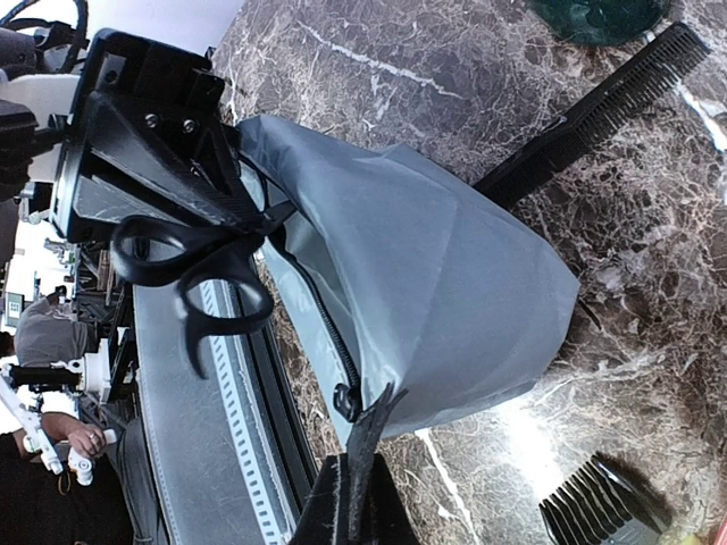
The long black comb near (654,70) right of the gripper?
yes
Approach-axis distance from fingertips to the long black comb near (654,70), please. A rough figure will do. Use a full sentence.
The forward offset of the long black comb near (654,70) from the gripper's fingertips along the approach axis is 10 centimeters.
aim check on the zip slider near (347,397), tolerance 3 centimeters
yes
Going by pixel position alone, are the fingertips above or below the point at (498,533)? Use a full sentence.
The fingertips appear above the point at (498,533) in the picture.
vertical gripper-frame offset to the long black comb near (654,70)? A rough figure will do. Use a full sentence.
In the gripper's frame, the long black comb near (654,70)'s up/down displacement from the approach line is 12 centimeters up.
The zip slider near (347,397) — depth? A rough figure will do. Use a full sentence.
The zip slider near (347,397) appears at a camera distance of 10 centimeters.
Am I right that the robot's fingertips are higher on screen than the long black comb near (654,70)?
No.
